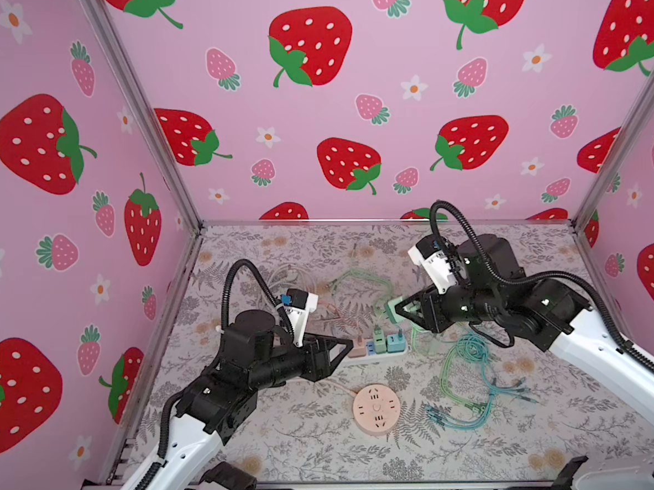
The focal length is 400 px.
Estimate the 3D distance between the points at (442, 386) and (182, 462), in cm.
58.2
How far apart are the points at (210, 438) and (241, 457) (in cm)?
37.6
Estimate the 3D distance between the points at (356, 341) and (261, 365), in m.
0.34
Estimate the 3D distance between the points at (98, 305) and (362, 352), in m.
0.56
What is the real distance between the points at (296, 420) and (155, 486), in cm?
43.4
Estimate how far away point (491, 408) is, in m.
0.87
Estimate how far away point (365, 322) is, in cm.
102.2
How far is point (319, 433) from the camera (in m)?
0.85
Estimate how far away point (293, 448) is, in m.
0.83
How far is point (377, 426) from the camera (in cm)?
83.3
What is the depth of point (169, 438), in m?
0.49
